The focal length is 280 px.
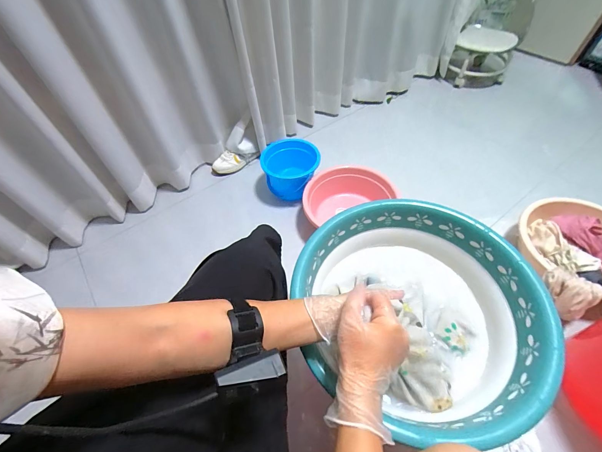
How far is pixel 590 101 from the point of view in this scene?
1.397m

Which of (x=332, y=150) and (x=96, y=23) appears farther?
(x=332, y=150)

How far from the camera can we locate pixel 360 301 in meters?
0.339

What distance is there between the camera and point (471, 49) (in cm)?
150.2

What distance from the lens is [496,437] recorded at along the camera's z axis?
33.0 centimetres

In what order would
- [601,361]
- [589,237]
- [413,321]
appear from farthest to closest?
[589,237], [601,361], [413,321]

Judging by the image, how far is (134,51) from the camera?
89.4 centimetres

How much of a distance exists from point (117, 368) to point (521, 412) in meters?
0.449

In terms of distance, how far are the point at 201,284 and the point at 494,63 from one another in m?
1.833

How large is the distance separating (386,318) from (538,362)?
249 millimetres

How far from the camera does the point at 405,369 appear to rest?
0.399m

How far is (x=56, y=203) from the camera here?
89.6 centimetres

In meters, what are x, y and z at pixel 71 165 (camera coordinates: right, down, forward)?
(-0.675, -0.178, 0.825)

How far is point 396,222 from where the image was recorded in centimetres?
56.4

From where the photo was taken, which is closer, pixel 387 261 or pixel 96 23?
pixel 387 261

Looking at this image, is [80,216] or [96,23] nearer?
[96,23]

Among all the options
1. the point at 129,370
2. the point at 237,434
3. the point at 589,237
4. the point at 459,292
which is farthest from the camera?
the point at 589,237

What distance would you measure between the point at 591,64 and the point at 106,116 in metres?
2.387

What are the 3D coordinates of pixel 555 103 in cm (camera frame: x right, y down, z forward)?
(127.4, -61.1, 145.8)

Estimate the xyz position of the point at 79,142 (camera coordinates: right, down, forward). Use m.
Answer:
(-0.669, -0.252, 0.848)

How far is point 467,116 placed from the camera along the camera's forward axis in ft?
5.240

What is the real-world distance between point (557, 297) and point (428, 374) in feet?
1.952

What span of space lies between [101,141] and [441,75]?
1710 mm
